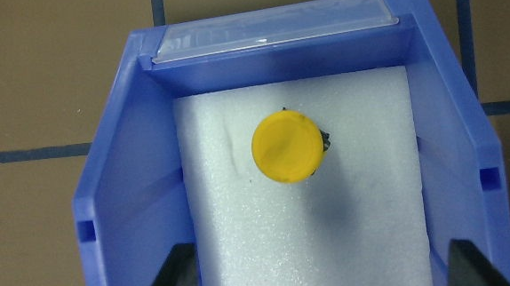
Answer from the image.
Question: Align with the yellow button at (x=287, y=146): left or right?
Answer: Confirmed: left.

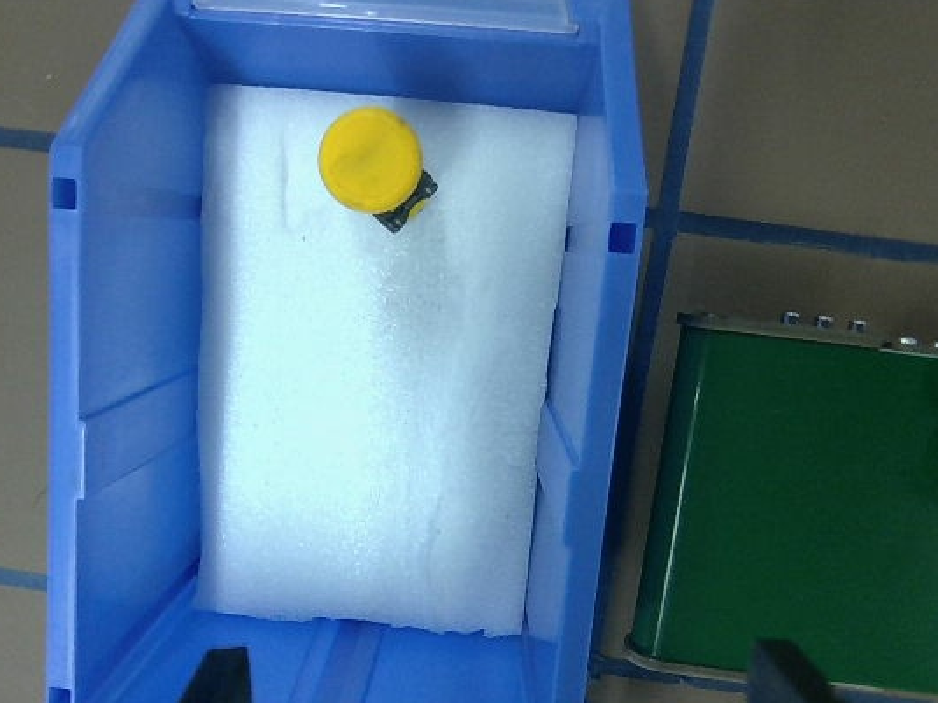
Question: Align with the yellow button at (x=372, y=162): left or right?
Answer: Confirmed: left.

